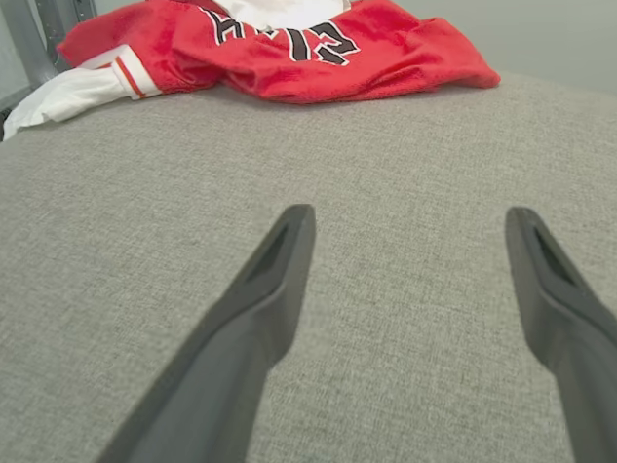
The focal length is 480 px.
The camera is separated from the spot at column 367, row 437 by 169 millimetres.
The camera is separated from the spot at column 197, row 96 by 338 millimetres.
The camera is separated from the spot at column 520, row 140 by 289 millimetres.
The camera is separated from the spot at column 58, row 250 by 236 millimetres.
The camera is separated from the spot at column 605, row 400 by 62 millimetres.
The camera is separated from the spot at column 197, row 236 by 237 millimetres.
